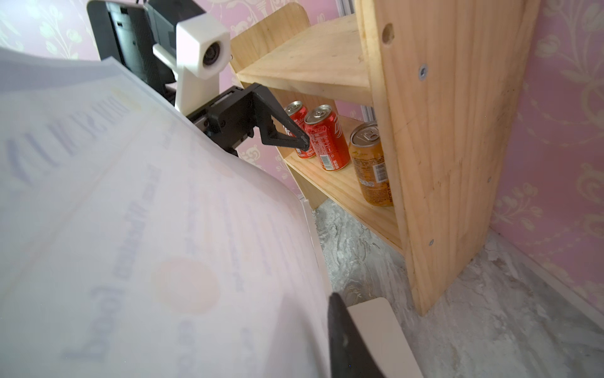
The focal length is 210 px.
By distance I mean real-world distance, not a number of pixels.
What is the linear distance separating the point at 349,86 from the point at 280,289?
5.81 inches

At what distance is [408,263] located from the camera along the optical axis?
0.293 m

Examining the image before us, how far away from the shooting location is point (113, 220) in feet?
0.232

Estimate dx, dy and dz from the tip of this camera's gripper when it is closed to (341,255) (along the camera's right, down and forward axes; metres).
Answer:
(0.103, 0.121, 0.464)

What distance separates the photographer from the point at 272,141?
26.5cm

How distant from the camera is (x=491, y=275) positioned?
404 mm

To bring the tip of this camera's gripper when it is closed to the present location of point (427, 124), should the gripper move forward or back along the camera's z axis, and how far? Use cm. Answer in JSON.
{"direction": "forward", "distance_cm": 8.4}

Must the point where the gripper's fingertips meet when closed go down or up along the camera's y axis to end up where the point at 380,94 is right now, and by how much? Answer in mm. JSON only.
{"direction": "up", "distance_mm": 110}

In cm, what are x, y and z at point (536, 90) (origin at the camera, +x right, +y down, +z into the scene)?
(30.3, -11.5, 27.3)

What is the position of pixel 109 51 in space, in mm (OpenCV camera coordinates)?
(-186, -120, 203)

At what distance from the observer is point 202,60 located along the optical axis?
6.24 inches

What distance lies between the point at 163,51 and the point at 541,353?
60.1 centimetres

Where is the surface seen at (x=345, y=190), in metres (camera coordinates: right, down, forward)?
(0.082, 0.009, 0.401)

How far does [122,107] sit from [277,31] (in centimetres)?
42.1

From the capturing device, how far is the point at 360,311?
452mm

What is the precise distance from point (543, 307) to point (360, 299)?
30.1cm

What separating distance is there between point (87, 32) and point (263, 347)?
0.707 m

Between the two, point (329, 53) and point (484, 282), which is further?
point (484, 282)

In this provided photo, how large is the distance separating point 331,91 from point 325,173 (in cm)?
27.1

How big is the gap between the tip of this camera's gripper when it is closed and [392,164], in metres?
0.136

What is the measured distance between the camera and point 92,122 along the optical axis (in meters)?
0.096

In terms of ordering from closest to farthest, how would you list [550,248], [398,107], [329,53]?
[398,107]
[329,53]
[550,248]

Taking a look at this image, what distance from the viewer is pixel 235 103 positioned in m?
0.217

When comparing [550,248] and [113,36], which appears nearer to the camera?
[113,36]

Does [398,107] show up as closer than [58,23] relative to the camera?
Yes

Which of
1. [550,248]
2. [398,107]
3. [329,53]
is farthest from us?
[550,248]

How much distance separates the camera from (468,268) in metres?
0.426
